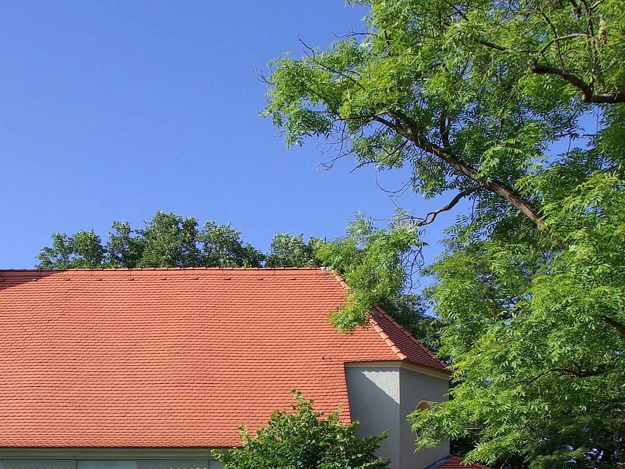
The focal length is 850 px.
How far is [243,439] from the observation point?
548 inches

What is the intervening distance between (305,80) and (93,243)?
22553 mm

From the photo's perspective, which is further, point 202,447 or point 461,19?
point 202,447

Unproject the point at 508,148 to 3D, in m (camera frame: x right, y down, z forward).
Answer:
(3.02, -1.32, 13.75)

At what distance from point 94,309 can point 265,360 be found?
4512 mm

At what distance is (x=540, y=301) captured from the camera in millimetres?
11962

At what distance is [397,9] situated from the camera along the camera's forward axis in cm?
1372

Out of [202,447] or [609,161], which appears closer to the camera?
[609,161]

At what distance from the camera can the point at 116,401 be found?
18.2 metres

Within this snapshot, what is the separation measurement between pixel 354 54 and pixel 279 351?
7280mm

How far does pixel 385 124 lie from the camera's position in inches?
604

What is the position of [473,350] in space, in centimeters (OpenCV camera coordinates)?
(250, 182, 1353)

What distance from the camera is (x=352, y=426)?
1388 centimetres

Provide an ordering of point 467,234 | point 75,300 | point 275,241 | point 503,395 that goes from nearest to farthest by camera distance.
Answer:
point 503,395 < point 467,234 < point 75,300 < point 275,241

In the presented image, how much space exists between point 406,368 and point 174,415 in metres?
5.59

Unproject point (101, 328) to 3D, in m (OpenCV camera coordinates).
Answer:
(-5.03, 2.25, 19.92)

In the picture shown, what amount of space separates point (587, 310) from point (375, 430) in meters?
8.82

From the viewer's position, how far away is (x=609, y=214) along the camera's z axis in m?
12.0

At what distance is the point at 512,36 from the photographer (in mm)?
13157

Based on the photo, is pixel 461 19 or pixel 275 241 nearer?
pixel 461 19

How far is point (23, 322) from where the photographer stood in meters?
19.9

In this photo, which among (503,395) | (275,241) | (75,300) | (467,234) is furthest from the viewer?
(275,241)

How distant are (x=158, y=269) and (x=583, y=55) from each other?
39.5 ft
